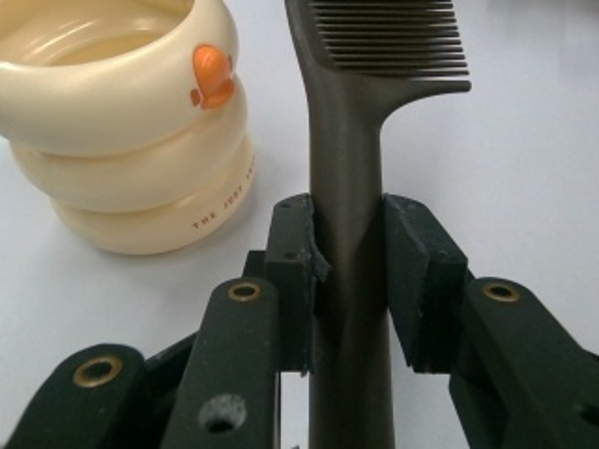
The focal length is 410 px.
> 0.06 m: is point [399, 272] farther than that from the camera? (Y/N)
Y
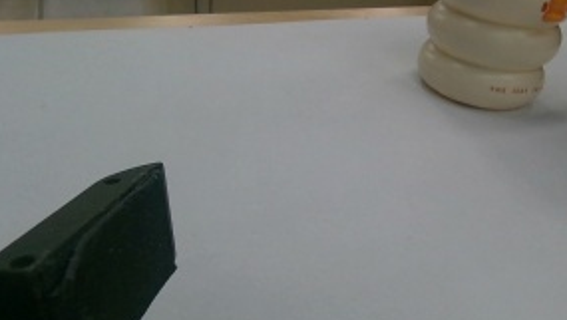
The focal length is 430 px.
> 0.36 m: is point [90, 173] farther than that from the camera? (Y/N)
N
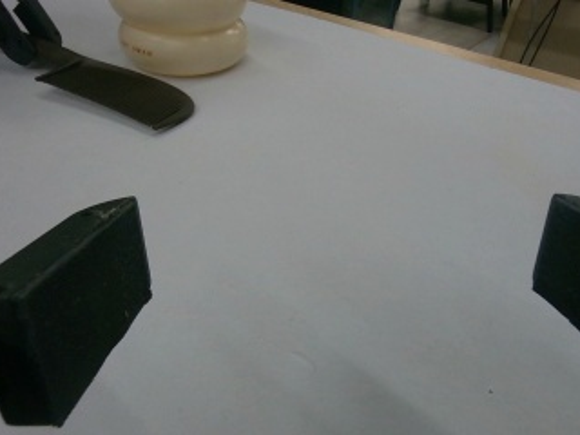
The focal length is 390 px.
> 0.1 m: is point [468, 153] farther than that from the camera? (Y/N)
Y
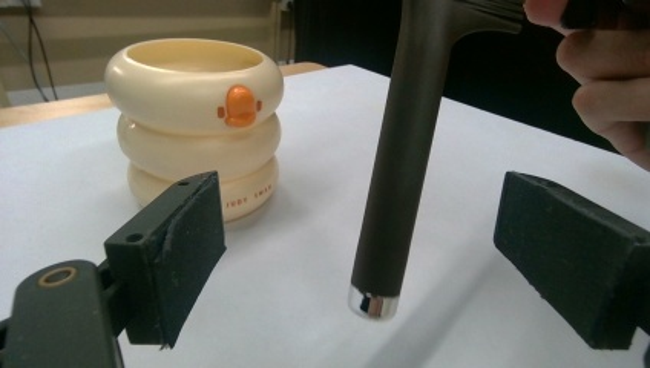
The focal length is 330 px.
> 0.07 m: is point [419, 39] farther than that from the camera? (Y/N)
Y
